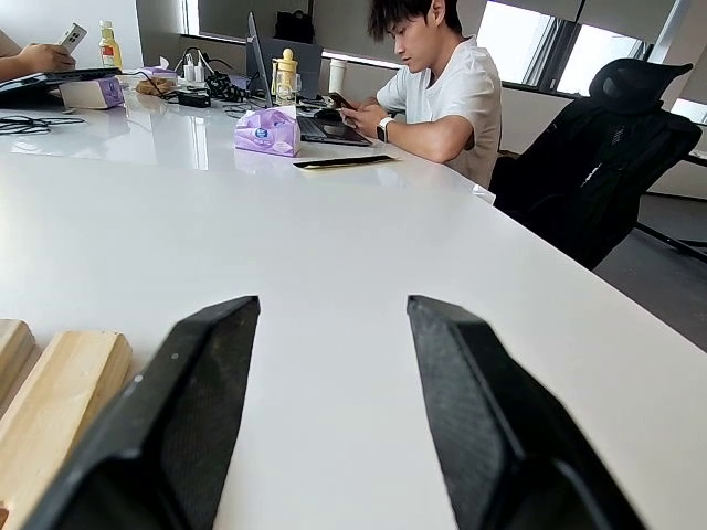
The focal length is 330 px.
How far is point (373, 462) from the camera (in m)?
0.162
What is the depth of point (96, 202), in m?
0.354
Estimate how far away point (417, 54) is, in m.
0.886
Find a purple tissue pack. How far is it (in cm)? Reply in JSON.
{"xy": [268, 131], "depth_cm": 61.9}
